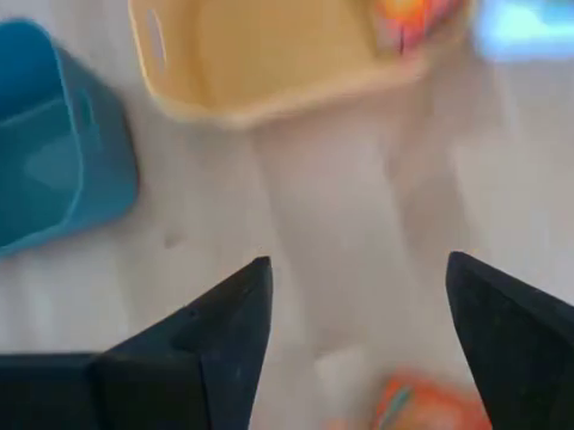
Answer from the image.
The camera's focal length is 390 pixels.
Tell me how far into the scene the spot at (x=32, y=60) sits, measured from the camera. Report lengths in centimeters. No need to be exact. 32
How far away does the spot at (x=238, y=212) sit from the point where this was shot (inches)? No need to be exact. 12
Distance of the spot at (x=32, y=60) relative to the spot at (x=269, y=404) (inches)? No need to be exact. 13
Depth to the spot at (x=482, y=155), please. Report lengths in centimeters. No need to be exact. 27
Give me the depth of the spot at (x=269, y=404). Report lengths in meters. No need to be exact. 0.30
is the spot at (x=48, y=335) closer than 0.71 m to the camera Yes.
